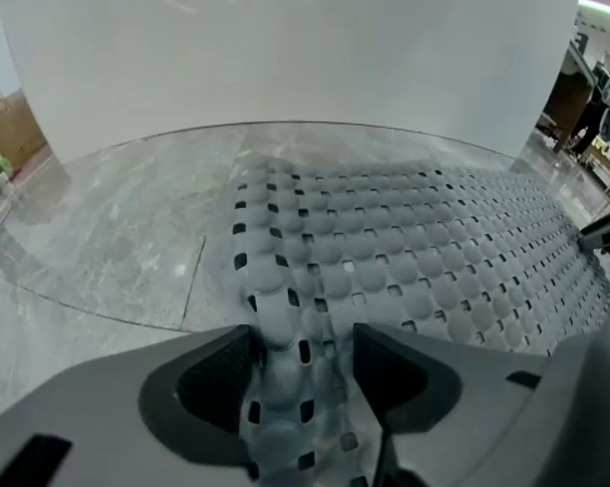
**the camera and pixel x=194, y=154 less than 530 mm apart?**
Yes

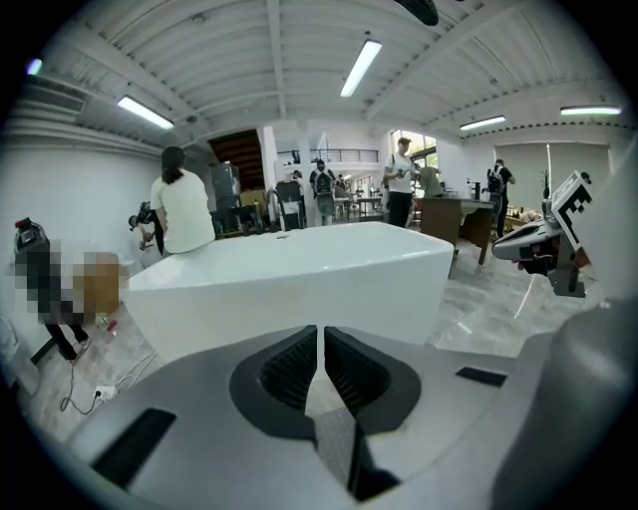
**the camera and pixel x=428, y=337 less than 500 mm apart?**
No

